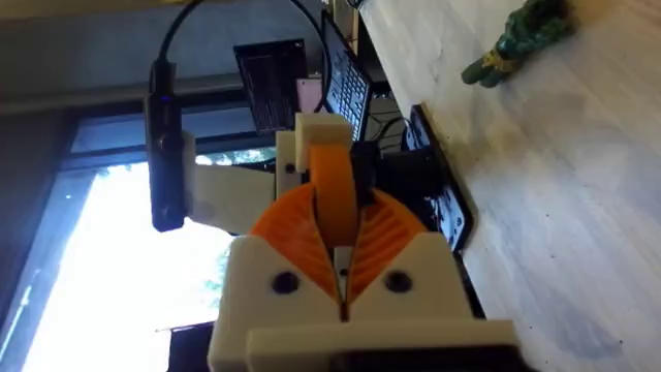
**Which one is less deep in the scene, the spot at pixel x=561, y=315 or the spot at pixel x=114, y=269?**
spot at pixel x=561, y=315

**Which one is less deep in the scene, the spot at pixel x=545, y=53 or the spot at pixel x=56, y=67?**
spot at pixel x=545, y=53

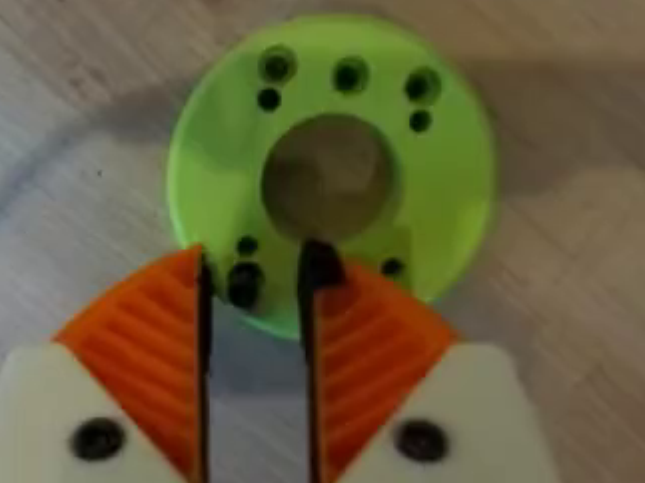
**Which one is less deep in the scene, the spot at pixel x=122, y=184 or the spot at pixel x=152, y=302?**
spot at pixel x=152, y=302

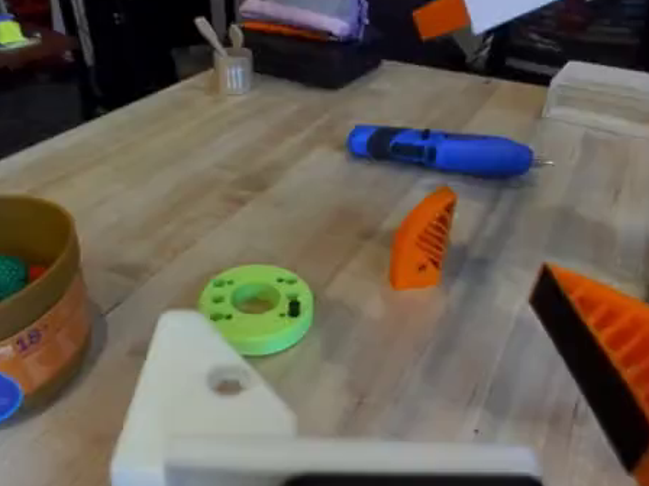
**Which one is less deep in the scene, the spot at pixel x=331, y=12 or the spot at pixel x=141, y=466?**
spot at pixel x=141, y=466

